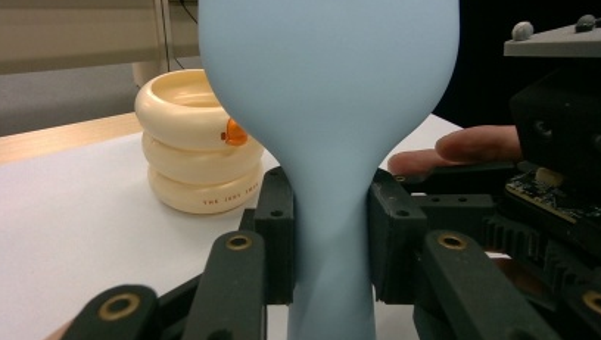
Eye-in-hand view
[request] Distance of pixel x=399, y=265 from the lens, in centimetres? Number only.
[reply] 7.7
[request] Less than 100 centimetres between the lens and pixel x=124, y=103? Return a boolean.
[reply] false
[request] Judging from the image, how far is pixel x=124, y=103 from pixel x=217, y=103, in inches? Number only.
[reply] 74.5
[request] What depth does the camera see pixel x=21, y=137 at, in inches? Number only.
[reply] 14.9
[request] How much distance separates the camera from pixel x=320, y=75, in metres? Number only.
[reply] 0.076
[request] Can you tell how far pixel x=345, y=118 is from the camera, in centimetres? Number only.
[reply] 8.1
